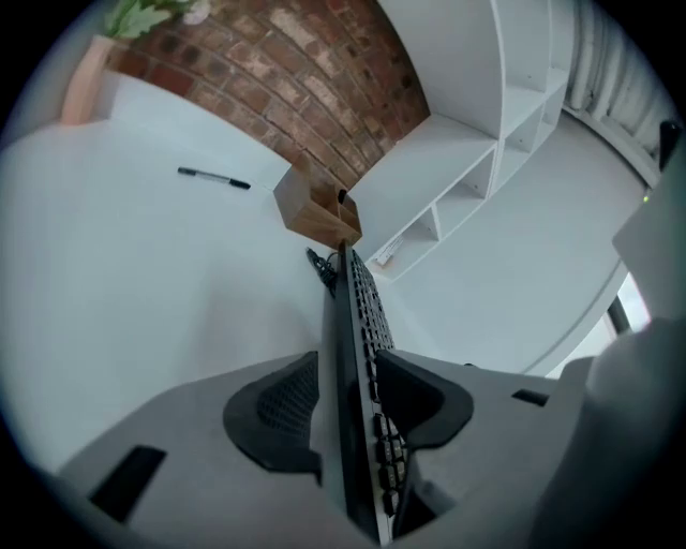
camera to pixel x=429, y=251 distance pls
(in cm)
56.9
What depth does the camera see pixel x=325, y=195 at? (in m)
0.378
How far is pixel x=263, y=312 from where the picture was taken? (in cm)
16.6
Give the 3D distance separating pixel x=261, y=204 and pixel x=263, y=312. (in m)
0.226
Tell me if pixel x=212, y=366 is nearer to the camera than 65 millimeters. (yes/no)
No
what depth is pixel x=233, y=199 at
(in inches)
8.9
